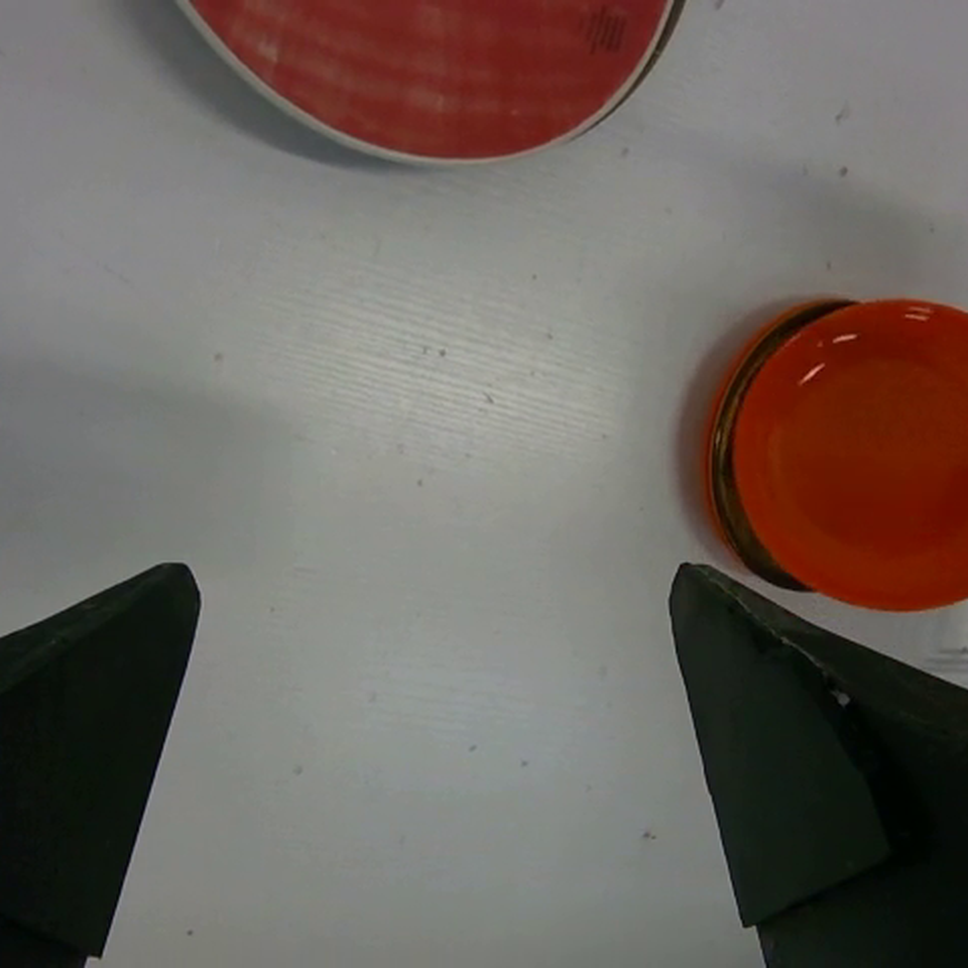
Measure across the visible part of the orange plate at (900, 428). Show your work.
Physical span ≈ 15.1 cm
Edges: (831, 594), (967, 312)
Apparent span = √((967 - 831)² + (594 - 312)²) = 313 px
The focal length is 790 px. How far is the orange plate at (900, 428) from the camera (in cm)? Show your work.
Distance from the camera = focal length · physical span / apparent span = 790 · 15.1 / 313 = 38.1 cm
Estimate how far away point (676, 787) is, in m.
0.437
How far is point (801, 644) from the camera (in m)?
0.100
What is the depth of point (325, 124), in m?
0.270
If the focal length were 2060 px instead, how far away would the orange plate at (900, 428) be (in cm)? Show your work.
Distance from the camera = focal length · physical span / apparent span = 2060 · 15.1 / 313 = 99.4 cm
